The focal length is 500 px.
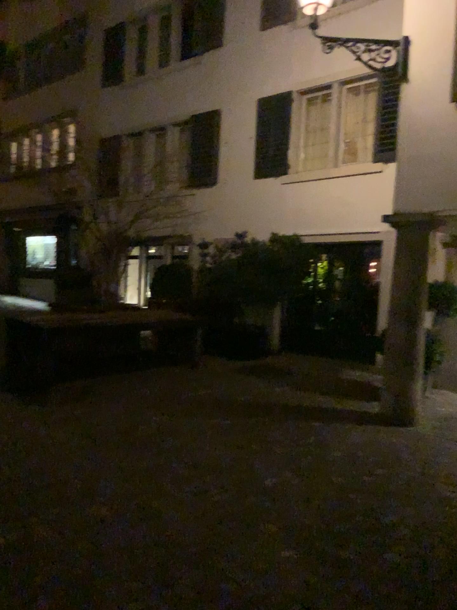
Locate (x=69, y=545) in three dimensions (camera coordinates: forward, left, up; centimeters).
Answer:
(263, 83, -130)

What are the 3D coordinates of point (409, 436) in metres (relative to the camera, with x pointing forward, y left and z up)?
(4.98, -1.80, -1.36)

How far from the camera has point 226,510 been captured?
3.22 metres

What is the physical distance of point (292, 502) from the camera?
338 cm

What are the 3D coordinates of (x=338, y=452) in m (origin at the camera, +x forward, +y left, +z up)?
(4.36, -0.96, -1.34)

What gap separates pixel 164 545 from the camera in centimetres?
272

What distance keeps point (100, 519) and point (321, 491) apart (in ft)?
5.11

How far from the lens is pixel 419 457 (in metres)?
4.37

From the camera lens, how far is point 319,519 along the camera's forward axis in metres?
3.16

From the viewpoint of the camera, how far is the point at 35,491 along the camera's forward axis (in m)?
3.21

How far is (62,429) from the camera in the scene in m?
4.42

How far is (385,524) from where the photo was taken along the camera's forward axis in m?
3.14

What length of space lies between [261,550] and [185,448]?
1562 millimetres

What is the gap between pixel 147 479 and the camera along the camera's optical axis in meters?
3.58
